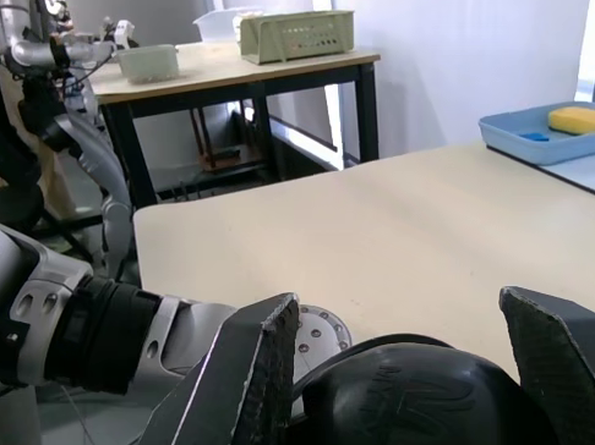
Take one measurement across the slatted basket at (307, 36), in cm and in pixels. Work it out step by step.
Actual size ≈ 34.5 cm
Opposite edges: (239, 41), (353, 33)
Size in the image = √((353 − 239)² + (41 − 33)²) = 114 px
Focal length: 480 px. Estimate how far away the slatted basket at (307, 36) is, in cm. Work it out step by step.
Depth = focal length × actual size ÷ size in the image = 480 × 34.5 ÷ 114 = 145.3 cm
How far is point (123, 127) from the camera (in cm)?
118.9
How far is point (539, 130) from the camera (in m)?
0.801
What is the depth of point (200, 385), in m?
0.065
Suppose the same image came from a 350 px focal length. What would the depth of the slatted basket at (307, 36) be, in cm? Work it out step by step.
Depth = focal length × actual size ÷ size in the image = 350 × 34.5 ÷ 114 = 105.9 cm
